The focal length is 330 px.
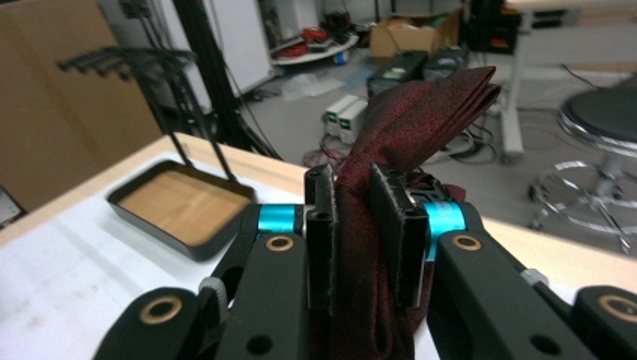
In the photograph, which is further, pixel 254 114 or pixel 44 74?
pixel 254 114

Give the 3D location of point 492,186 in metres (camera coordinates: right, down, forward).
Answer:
(0.707, 0.030, 1.326)

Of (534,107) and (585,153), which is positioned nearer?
(585,153)

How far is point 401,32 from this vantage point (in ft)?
7.749

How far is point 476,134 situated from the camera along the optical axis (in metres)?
1.626

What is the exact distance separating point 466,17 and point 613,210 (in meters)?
1.892

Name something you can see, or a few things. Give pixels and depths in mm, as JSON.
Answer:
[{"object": "folded dark red cloth", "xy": [406, 141], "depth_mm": 119}]

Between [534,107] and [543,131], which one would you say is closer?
[543,131]

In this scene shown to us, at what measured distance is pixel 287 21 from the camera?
304.0cm

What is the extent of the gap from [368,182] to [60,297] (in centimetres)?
38.4

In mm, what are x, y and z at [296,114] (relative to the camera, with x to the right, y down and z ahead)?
(-147, -439, 2218)

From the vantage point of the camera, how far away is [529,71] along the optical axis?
6.998ft

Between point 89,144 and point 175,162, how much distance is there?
5.128ft

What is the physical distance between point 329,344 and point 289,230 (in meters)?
0.037

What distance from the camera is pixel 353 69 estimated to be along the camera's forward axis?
2.762m

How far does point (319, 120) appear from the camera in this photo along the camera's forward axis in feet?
6.880

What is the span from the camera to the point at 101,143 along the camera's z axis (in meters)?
1.729

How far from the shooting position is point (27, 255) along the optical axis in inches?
15.84
